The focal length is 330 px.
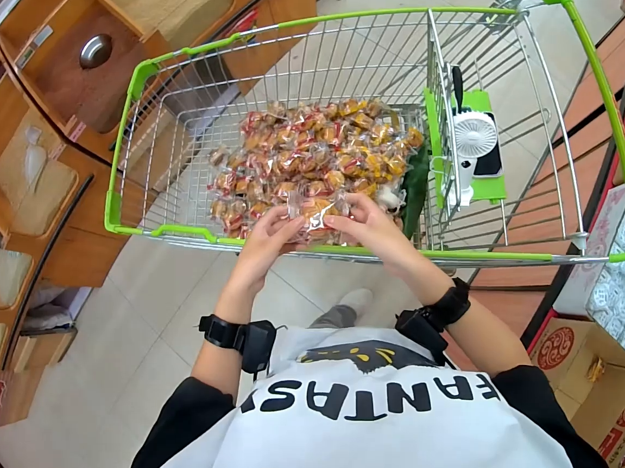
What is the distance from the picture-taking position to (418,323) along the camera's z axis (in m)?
0.378

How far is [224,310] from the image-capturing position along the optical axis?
403mm

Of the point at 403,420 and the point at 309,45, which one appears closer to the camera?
the point at 403,420

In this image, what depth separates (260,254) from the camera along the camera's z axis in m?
0.405

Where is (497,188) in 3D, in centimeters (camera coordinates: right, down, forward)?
(38.9, -9.1, 62.3)

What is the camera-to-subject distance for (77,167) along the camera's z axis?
36.90 inches

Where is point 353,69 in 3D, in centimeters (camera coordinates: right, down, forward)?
(19.1, -81.5, 150.6)

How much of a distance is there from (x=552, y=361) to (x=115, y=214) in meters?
0.946

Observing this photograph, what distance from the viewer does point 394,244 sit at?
0.386m

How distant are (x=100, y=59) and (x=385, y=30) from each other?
1213 millimetres

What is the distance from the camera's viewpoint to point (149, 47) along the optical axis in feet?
2.744

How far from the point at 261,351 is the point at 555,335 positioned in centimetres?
61.1

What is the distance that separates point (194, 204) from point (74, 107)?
531 millimetres

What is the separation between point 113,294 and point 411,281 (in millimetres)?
1576

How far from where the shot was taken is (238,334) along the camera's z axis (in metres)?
0.401

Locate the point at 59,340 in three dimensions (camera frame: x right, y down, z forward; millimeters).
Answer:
(-1326, 577, 1301)

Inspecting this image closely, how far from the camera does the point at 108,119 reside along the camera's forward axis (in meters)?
0.874

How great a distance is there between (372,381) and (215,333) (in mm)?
217

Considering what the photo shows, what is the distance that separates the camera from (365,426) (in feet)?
0.693
